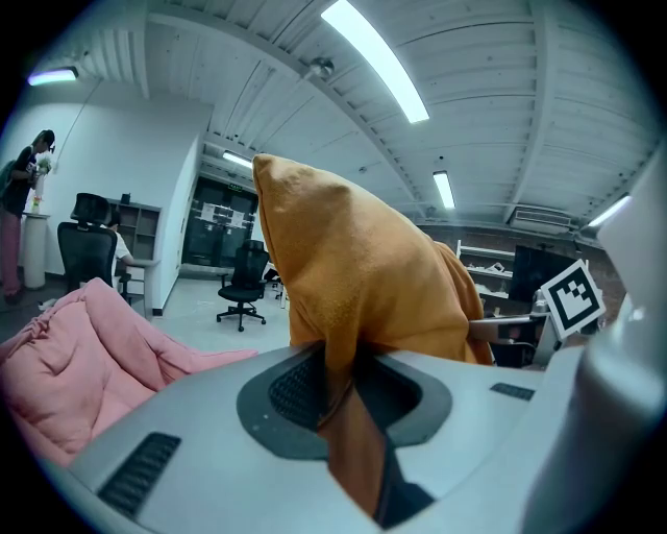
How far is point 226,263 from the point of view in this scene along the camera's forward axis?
12.648 feet

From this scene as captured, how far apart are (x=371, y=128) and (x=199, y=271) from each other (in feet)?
15.583

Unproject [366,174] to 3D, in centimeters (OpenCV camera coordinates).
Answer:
(59.7, -181.4, 281.9)

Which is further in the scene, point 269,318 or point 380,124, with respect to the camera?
point 269,318

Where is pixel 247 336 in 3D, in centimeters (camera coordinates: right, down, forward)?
(-102.4, 80.9, 159.7)

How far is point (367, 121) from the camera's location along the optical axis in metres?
1.542

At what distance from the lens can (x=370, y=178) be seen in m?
2.949

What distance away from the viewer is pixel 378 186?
318.1cm

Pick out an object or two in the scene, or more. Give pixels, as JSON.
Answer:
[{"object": "pillow", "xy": [354, 281]}, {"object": "orange cloth", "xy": [343, 417]}]

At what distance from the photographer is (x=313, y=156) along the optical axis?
98.86 inches

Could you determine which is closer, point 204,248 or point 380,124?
point 380,124

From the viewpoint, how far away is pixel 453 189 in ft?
8.110

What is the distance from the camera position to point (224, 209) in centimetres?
359.8

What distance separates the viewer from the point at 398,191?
3.200 meters

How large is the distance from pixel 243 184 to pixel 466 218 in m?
5.794

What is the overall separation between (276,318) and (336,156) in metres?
2.868

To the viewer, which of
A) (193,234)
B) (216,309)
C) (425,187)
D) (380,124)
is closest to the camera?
(380,124)

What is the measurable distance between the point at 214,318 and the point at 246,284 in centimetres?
64.0
